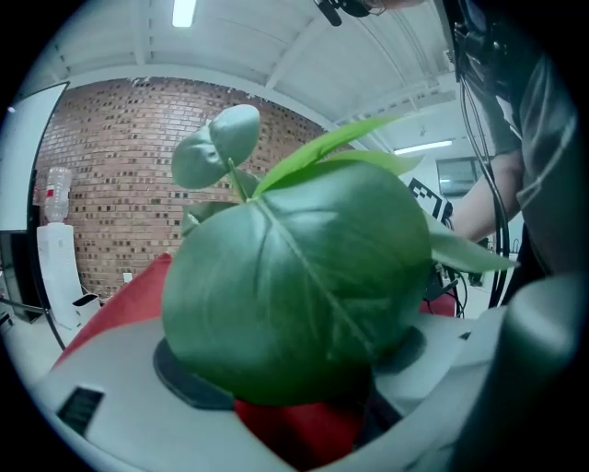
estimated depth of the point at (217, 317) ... 8.8 cm.
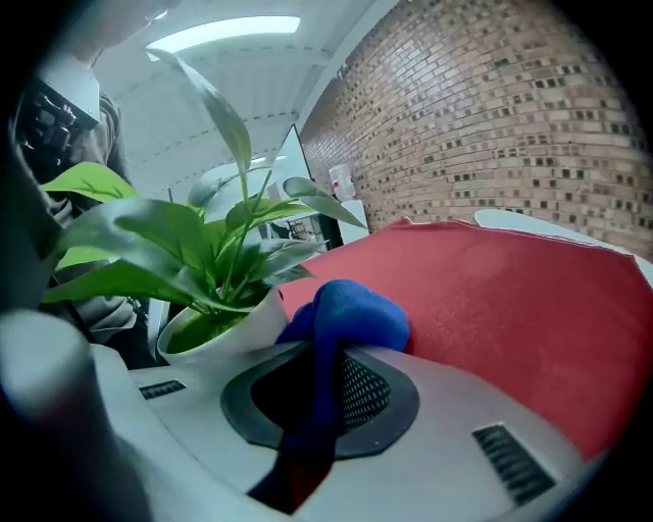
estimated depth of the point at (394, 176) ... 148.7 cm.
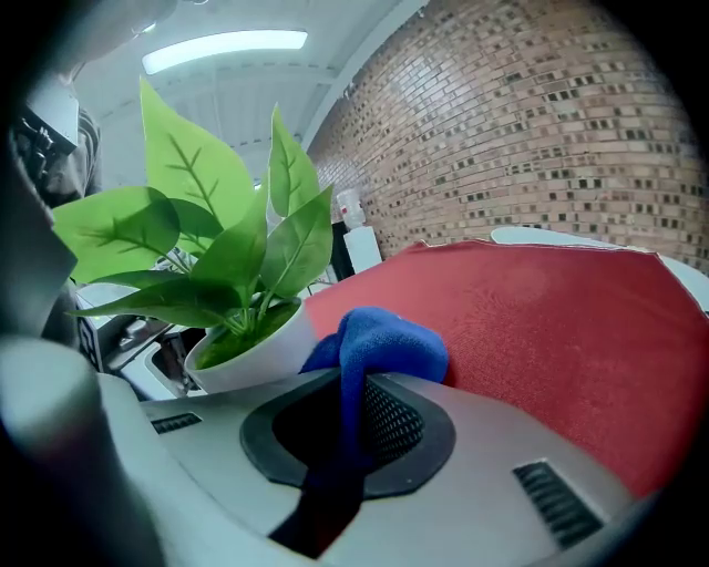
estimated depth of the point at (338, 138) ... 195.7 cm.
